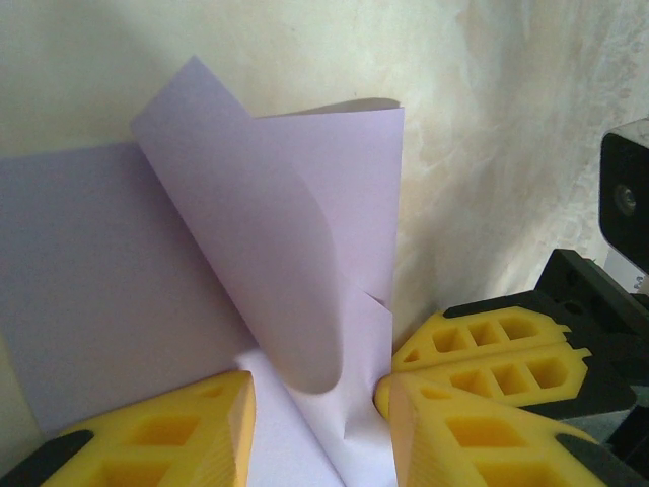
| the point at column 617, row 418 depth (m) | 0.107 |
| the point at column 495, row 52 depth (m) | 0.146 |
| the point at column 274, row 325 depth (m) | 0.088 |
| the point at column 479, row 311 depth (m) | 0.148 |
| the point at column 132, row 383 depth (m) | 0.074 |
